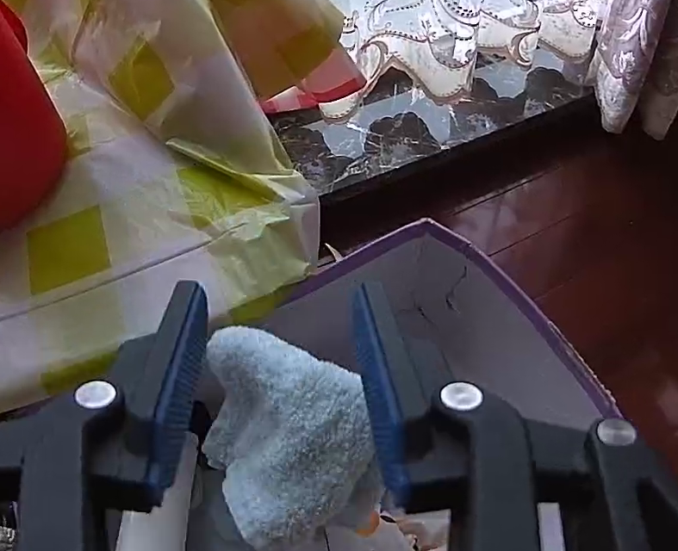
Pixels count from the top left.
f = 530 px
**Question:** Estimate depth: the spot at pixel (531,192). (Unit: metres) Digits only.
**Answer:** 1.130

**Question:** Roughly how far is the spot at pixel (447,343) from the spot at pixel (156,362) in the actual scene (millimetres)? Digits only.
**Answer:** 347

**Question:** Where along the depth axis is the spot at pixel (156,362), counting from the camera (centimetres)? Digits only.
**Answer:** 9.0

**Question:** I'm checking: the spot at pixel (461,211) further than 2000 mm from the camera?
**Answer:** No

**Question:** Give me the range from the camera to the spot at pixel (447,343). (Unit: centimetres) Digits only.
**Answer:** 41.4

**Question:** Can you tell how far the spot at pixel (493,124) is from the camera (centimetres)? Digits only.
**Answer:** 110.3

